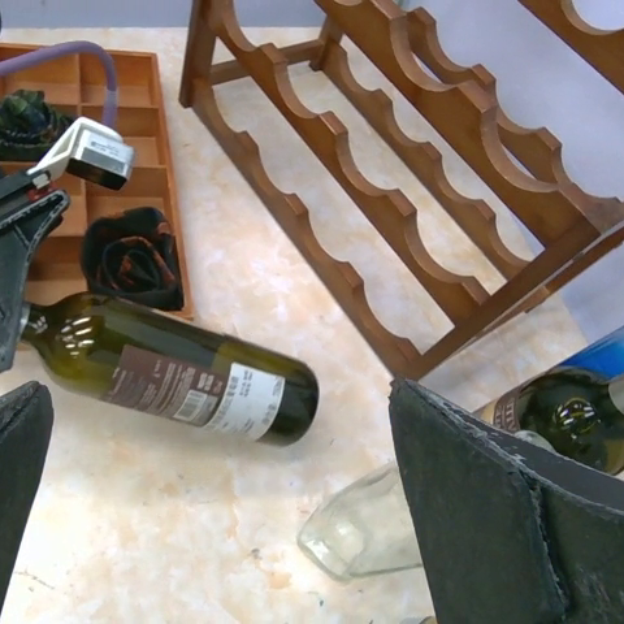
The wine bottle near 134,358 is where the wine rack near 579,224 has to end up. Which way does it move, left or right?
left

On the screen, to get to the wine bottle, which vertical direction does the wine rack near 579,224 need to take?
down

After a forward step of 320 millimeters, would the gripper's fingertips sit short of the wine bottle?
no

